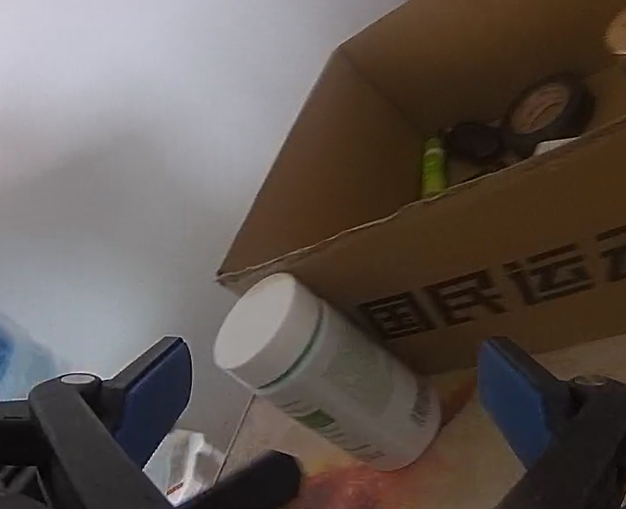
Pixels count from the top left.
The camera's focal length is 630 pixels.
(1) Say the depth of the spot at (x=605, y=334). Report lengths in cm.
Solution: About 25.1 centimetres.
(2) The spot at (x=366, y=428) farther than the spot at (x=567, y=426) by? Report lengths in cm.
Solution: About 19.4 centimetres.
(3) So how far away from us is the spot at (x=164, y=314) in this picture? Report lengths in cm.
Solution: It's 95.9 centimetres away.
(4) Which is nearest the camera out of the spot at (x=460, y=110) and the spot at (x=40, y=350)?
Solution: Looks like the spot at (x=460, y=110).
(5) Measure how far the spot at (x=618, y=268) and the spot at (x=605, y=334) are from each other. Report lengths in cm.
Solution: Around 4.9 centimetres.
